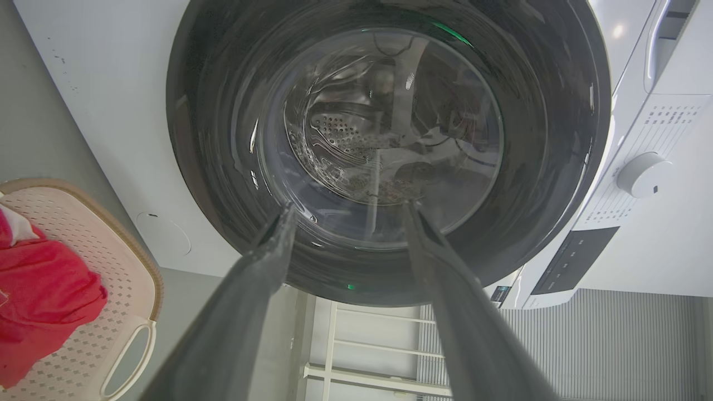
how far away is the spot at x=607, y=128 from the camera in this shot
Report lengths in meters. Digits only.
0.266

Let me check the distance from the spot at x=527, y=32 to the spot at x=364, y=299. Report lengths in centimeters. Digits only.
40.9

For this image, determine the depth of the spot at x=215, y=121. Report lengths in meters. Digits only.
0.331

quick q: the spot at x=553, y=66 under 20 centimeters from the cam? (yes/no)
no

